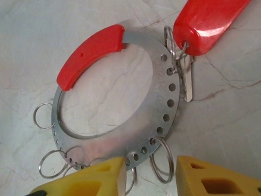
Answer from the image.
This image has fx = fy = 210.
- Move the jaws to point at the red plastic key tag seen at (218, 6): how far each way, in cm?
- 2.9 centimetres to the right, then 6.5 centimetres up
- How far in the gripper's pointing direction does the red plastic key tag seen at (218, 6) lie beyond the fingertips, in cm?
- Roughly 2.7 centimetres
